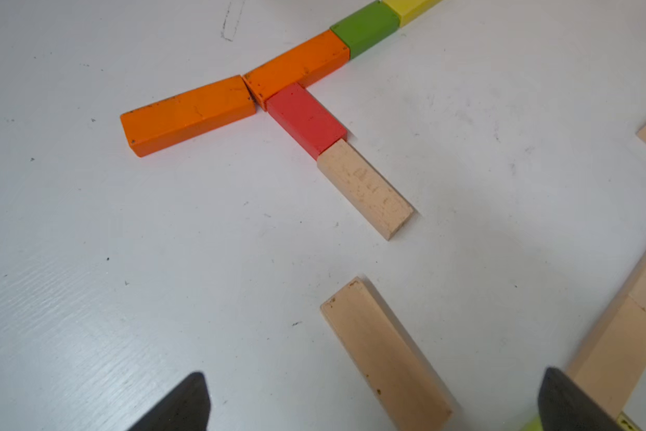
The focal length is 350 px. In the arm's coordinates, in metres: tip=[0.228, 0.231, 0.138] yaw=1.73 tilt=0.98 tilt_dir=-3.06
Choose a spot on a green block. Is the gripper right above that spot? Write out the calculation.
Green block: at (373, 21)
Going straight down, the gripper lands at: (341, 400)
Gap right in the picture ~ 0.018 m
Gap up in the picture ~ 0.289 m
Picture right, in the arm's axes = (cos(yaw), sin(yaw)) = (cos(1.73), sin(1.73)) = (-0.159, 0.987)
Picture up, in the arm's axes = (-sin(yaw), cos(yaw)) = (-0.987, -0.159)
Move = gap right * picture right + gap up * picture up = 0.018 * (-0.159, 0.987) + 0.289 * (-0.987, -0.159) = (-0.288, -0.028) m
Target = tip + move = (0.228, 0.231) + (-0.288, -0.028) = (-0.060, 0.203) m
Distance to move = sqrt((-0.288)**2 + (-0.028)**2) = 0.289 m
Lined up (within 0.02 m)? 0.289 >= 0.02, so no
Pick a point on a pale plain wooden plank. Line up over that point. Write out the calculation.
Pale plain wooden plank: at (397, 375)
Going straight down, the gripper lands at: (341, 400)
Gap right in the picture ~ 0.031 m
Gap up in the picture ~ 0.012 m
Picture right, in the arm's axes = (cos(yaw), sin(yaw)) = (cos(1.73), sin(1.73)) = (-0.159, 0.987)
Picture up, in the arm's axes = (-sin(yaw), cos(yaw)) = (-0.987, -0.159)
Move = gap right * picture right + gap up * picture up = 0.031 * (-0.159, 0.987) + 0.012 * (-0.987, -0.159) = (-0.017, 0.029) m
Target = tip + move = (0.228, 0.231) + (-0.017, 0.029) = (0.211, 0.260) m
Distance to move = sqrt((-0.017)**2 + 0.029**2) = 0.034 m
Lined up before the move (within 0.02 m)? 0.034 >= 0.02, so no
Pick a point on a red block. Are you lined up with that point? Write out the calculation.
Red block: at (297, 110)
Going straight down, the gripper lands at: (341, 400)
Gap right in the picture ~ -0.043 m
Gap up in the picture ~ 0.186 m
Picture right, in the arm's axes = (cos(yaw), sin(yaw)) = (cos(1.73), sin(1.73)) = (-0.159, 0.987)
Picture up, in the arm's axes = (-sin(yaw), cos(yaw)) = (-0.987, -0.159)
Move = gap right * picture right + gap up * picture up = -0.043 * (-0.159, 0.987) + 0.186 * (-0.987, -0.159) = (-0.177, -0.072) m
Target = tip + move = (0.228, 0.231) + (-0.177, -0.072) = (0.051, 0.159) m
Distance to move = sqrt((-0.177)**2 + (-0.072)**2) = 0.191 m
Lined up (within 0.02 m)? 0.191 >= 0.02, so no
